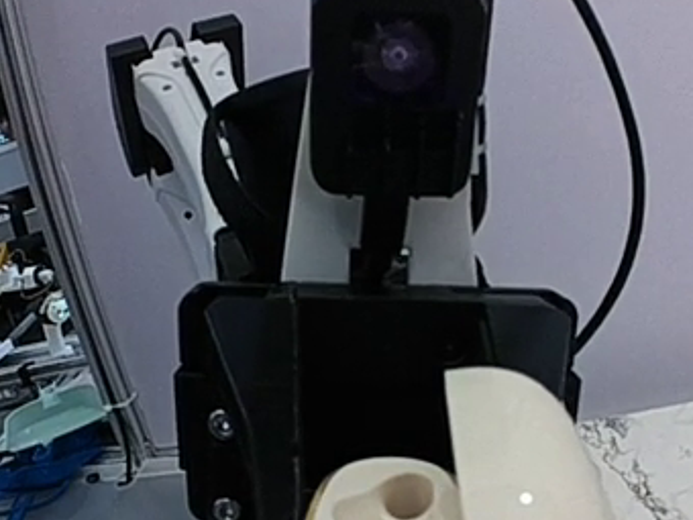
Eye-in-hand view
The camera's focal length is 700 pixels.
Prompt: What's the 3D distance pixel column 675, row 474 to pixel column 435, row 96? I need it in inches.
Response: 20.3

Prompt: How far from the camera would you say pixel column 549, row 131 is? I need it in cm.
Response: 65.2

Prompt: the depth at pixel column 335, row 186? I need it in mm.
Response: 153

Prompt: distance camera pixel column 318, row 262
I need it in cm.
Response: 17.9

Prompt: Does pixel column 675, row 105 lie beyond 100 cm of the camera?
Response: No.

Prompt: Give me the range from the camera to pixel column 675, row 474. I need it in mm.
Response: 534

